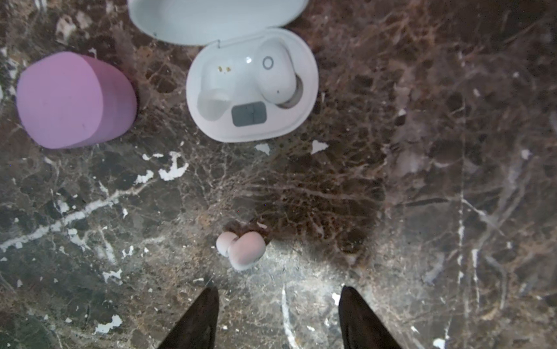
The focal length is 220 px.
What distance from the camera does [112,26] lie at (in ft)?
0.400

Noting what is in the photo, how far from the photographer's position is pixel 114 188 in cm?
14.2

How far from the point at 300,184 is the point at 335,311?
0.069 meters

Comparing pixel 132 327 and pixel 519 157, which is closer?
pixel 519 157

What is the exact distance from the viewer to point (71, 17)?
127mm

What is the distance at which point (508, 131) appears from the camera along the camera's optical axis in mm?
89

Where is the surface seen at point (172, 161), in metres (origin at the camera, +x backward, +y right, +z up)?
(-0.129, -0.062, 0.007)

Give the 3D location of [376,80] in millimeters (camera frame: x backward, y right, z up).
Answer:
(-97, 43, 39)

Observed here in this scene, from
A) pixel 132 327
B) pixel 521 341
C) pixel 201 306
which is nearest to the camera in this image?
pixel 201 306

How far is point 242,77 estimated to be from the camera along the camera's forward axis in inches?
3.66

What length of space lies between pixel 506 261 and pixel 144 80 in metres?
0.199

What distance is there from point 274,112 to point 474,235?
0.103 meters

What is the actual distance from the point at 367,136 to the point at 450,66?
40 millimetres

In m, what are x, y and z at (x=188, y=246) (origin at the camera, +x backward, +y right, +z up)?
(-0.137, -0.056, -0.042)

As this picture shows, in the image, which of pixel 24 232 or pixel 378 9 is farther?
pixel 24 232

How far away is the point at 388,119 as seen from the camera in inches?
3.89

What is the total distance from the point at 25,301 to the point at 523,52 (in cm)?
36.2

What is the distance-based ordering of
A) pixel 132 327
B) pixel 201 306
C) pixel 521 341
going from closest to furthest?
pixel 201 306
pixel 521 341
pixel 132 327

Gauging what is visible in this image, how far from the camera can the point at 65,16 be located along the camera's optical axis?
0.128 metres

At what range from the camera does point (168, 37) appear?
0.285 feet

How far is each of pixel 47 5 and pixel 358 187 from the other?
0.204 meters

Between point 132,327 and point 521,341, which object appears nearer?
point 521,341

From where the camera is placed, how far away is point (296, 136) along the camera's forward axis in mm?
110
